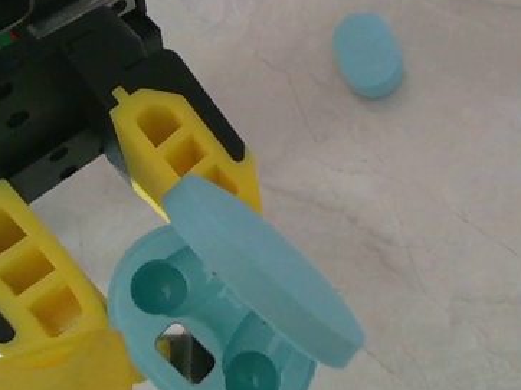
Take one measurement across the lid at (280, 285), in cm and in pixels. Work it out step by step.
Physical size ≈ 5.5 cm
Endpoints: (176, 186), (353, 354)
Apparent size = sqrt((353 - 176)^2 + (354 - 186)^2) = 244 px
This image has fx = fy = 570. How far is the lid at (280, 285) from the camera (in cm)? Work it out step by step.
Distance = focal length * physical size / apparent size = 570 * 5.5 / 244 = 12.8 cm
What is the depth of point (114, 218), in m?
0.422
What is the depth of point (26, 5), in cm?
12.1
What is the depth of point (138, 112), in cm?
15.3
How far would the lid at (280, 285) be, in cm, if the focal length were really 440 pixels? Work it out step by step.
Distance = focal length * physical size / apparent size = 440 * 5.5 / 244 = 9.9 cm
